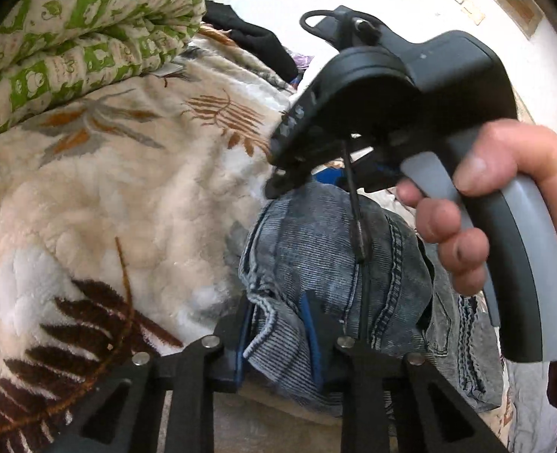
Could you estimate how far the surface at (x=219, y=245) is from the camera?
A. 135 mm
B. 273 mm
A
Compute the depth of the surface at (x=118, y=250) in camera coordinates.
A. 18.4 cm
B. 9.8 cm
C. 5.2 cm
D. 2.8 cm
B
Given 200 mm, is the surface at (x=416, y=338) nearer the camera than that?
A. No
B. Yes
B
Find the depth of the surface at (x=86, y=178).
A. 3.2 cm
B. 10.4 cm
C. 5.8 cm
B
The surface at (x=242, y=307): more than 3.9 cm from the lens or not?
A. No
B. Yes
B
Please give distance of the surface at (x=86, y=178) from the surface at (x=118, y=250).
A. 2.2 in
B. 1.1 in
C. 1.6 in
A
